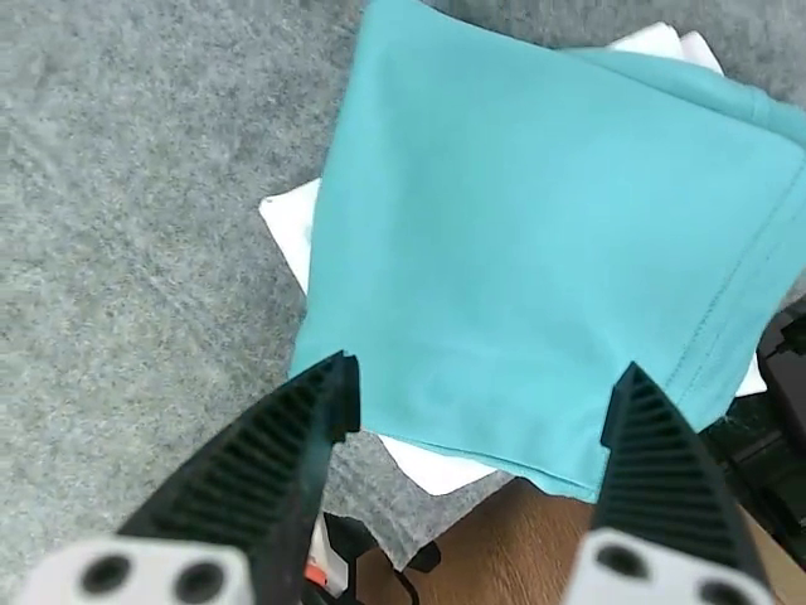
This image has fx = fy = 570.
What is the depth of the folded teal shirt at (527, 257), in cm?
19.8
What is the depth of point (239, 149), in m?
0.224
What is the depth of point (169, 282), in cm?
24.0
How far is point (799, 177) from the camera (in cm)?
18.3
